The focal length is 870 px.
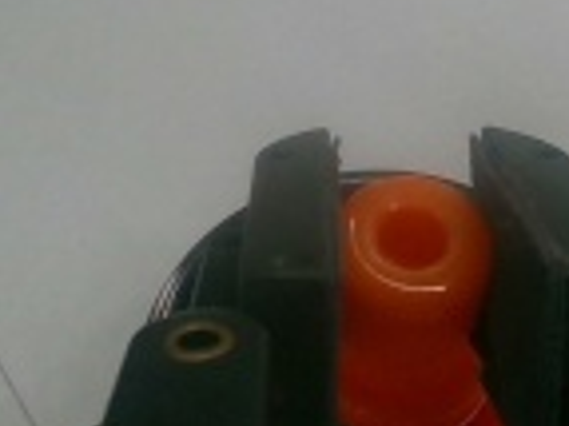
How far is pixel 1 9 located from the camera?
19.1cm

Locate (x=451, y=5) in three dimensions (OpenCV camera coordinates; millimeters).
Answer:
(36, -45, 184)

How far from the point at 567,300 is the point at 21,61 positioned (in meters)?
0.138

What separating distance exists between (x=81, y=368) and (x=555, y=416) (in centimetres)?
8.2

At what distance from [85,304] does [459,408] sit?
70 millimetres

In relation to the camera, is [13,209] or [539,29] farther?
[539,29]

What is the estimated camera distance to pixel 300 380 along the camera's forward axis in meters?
0.076

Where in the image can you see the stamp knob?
[415,256]

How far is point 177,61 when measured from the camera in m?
0.177

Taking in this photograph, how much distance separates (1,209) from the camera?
0.157 m

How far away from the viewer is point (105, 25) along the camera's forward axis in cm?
18.5

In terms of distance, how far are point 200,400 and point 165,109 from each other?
112mm

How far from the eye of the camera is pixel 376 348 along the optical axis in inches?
3.62

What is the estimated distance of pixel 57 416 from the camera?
0.434 ft

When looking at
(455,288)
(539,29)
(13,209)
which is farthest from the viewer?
(539,29)

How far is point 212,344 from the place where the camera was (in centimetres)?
7.2

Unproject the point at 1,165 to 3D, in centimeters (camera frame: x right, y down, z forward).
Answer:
(-5.2, -0.9, 16.3)
